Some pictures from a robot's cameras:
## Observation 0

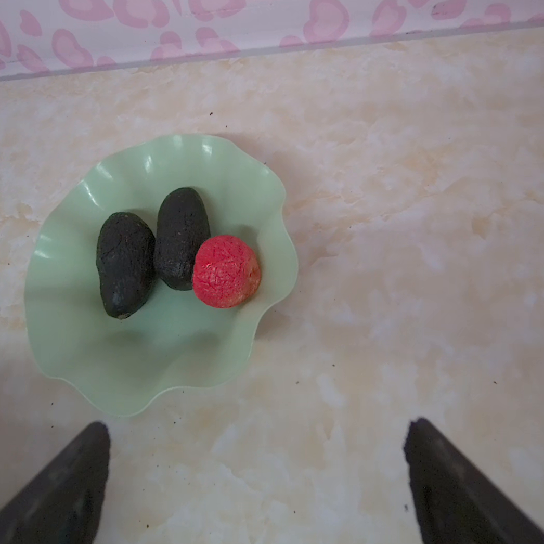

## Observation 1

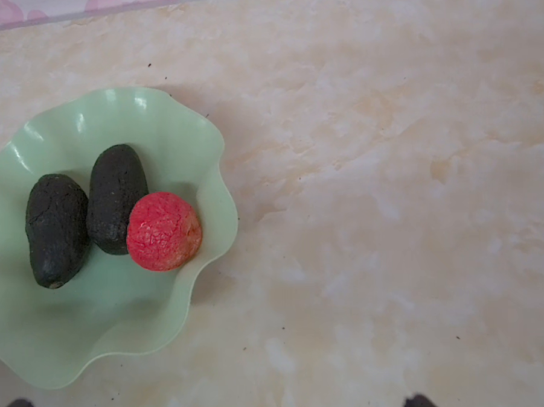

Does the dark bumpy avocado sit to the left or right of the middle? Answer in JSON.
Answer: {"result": "left"}
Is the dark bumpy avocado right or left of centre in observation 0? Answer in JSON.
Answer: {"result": "left"}
